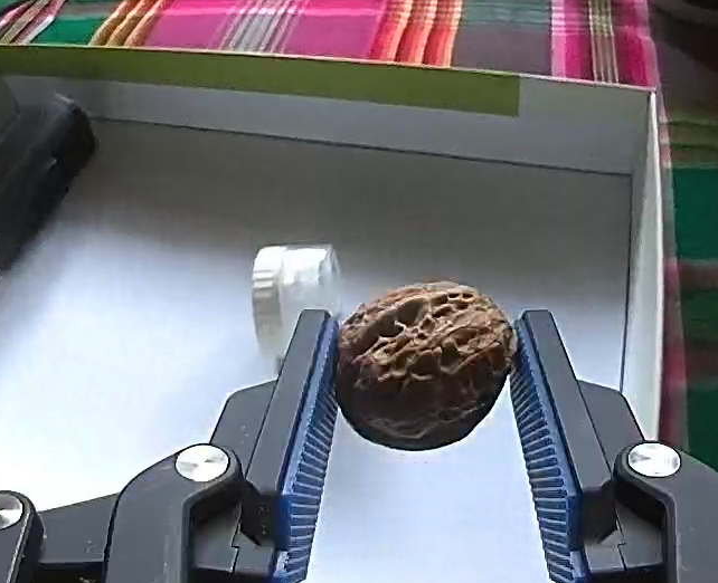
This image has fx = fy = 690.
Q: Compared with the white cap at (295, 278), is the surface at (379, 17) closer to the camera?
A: No
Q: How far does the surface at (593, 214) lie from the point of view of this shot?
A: The camera is 0.188 m from the surface at (593, 214).
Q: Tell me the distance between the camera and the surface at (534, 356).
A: The surface at (534, 356) sits about 0.106 m away.
